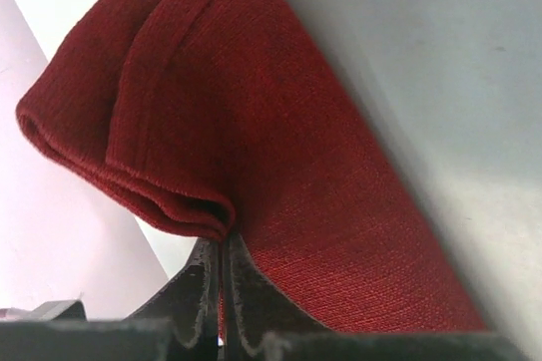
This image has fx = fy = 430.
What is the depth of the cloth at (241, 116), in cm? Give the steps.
Physical span ~ 12.7 cm
Edges: (85, 14), (439, 246)
Apparent span = sqrt((439 - 85)**2 + (246 - 14)**2) = 423 px
Distance from the camera = focal length * physical span / apparent span = 430 * 12.7 / 423 = 12.9 cm
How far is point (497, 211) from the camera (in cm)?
11.3
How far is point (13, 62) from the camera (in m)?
0.53
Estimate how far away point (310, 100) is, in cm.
13.3
